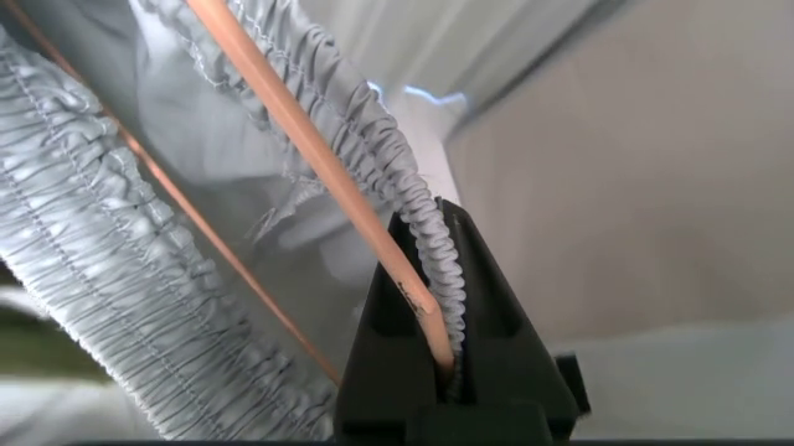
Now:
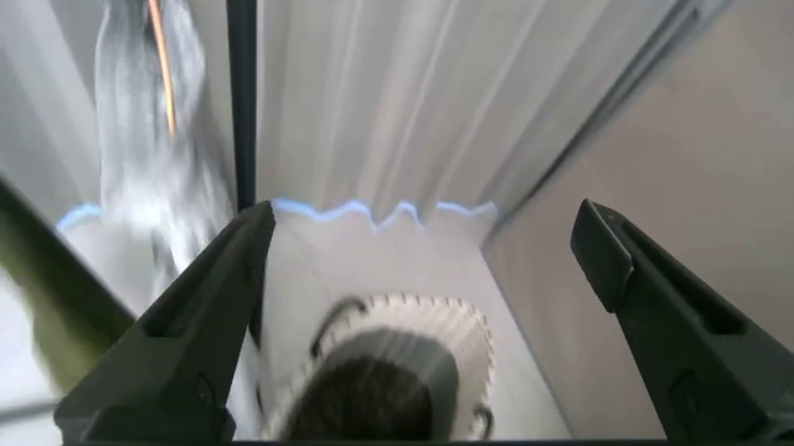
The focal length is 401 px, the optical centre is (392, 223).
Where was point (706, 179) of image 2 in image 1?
[685, 106]
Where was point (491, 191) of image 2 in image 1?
[464, 83]
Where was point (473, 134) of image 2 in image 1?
[455, 14]
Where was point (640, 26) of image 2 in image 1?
out of view
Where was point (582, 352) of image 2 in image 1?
[522, 256]
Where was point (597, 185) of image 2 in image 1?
[574, 93]
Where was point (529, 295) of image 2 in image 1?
[483, 196]
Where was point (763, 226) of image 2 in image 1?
[722, 163]
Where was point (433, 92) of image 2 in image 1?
out of view
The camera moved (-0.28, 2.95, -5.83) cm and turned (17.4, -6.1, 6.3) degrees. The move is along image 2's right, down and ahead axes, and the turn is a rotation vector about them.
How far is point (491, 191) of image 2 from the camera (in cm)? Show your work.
In image 1: (464, 83)
Lens distortion: small
Without the rotation = (464, 83) rotated by (-17.4, 6.1, -6.3) degrees = (495, 199)
Shift in y = 199 - 191 = 8 px, too small to triangulate
Depth by eye ~ 167.7 cm
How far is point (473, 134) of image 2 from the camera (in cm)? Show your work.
In image 1: (455, 14)
Lens distortion: small
Without the rotation = (455, 14) rotated by (-17.4, 6.1, -6.3) degrees = (476, 142)
Shift in y = 142 - 134 = 8 px, too small to triangulate
Depth by eye ~ 126.5 cm
